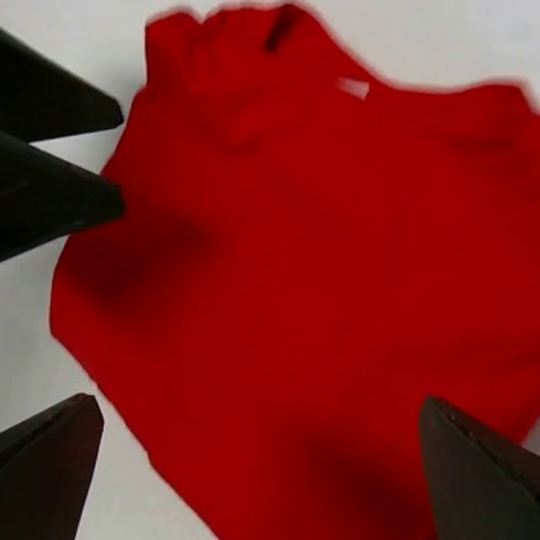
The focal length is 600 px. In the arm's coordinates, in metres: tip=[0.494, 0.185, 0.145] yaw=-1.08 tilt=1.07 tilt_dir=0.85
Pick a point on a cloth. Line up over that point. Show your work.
Cloth: at (347, 246)
Spot straight below the gripper: (411, 404)
Gap right in the image ≈ -0.028 m
Gap up in the image ≈ 0.067 m
Image right, in the arm's axes = (cos(yaw), sin(yaw)) = (cos(-1.08), sin(-1.08)) = (0.471, -0.882)
Image up, in the arm's axes = (-sin(yaw), cos(yaw)) = (0.882, 0.471)
Move = gap right * image right + gap up * image up = -0.028 * (0.471, -0.882) + 0.067 * (0.882, 0.471) = (0.046, 0.056) m
New position = tip + move = (0.494, 0.185) + (0.046, 0.056) = (0.540, 0.241) m
Distance to move = sqrt(0.046^2 + 0.056^2) = 0.072 m
Lined up to begin with (within 0.02 m)? 0.072 >= 0.02, so no
